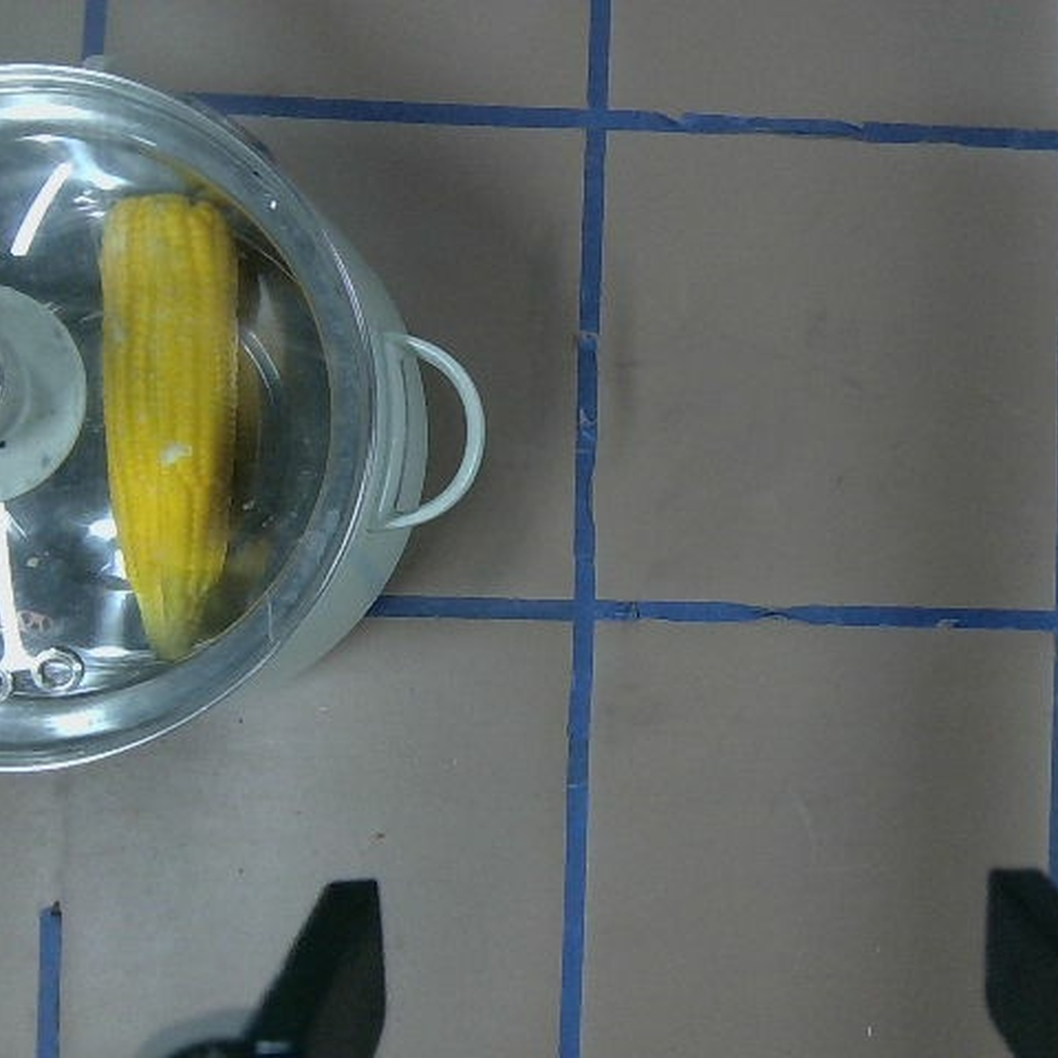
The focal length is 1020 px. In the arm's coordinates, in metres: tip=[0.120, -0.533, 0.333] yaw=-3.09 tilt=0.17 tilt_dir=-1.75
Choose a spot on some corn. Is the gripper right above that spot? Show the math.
Corn: at (168, 247)
Spot straight below the gripper: (604, 700)
Error right in the image ≈ -0.169 m
Error up in the image ≈ 0.187 m
Image right, in the arm's axes = (cos(yaw), sin(yaw)) = (cos(-3.09), sin(-3.09)) = (-0.999, -0.052)
Image up, in the arm's axes = (-sin(yaw), cos(yaw)) = (0.052, -0.999)
Move = error right × image right + error up × image up = -0.169 × (-0.999, -0.052) + 0.187 × (0.052, -0.999) = (0.179, -0.178) m
Target = tip + move = (0.120, -0.533) + (0.179, -0.178) = (0.299, -0.711) m
Distance to move = √(0.179² + (-0.178)²) = 0.252 m
Lined up (within 0.02 m)? 0.252 ≥ 0.02, so no
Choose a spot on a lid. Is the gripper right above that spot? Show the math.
Lid: at (135, 342)
Spot straight below the gripper: (604, 700)
Error right in the image ≈ -0.182 m
Error up in the image ≈ 0.151 m
Image right, in the arm's axes = (cos(yaw), sin(yaw)) = (cos(-3.09), sin(-3.09)) = (-0.999, -0.052)
Image up, in the arm's axes = (-sin(yaw), cos(yaw)) = (0.052, -0.999)
Move = error right × image right + error up × image up = -0.182 × (-0.999, -0.052) + 0.151 × (0.052, -0.999) = (0.190, -0.141) m
Target = tip + move = (0.120, -0.533) + (0.190, -0.141) = (0.310, -0.674) m
Distance to move = √(0.190² + (-0.141)²) = 0.237 m
Lined up (within 0.02 m)? 0.237 ≥ 0.02, so no
